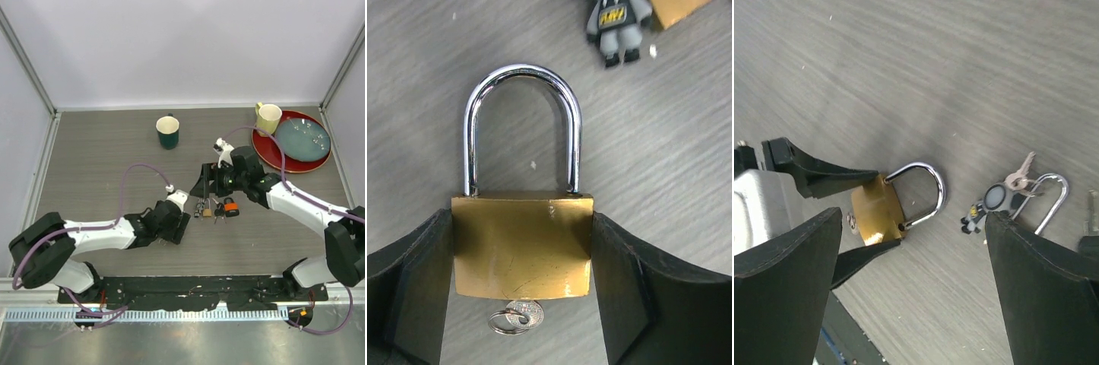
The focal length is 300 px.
distance from the figurine at [619, 27] to the point at [425, 251]?
a. 117 mm
b. 55 mm
c. 250 mm
Answer:
a.
What's the spatial distance between the brass padlock at [522, 247] and the point at [387, 194]?
a. 51 mm
b. 72 mm
c. 103 mm
Answer:
b.
how far away is the figurine at [619, 27] from the camera in this shot
a. 72 mm
b. 128 mm
c. 23 mm
d. 40 mm
Answer:
b.
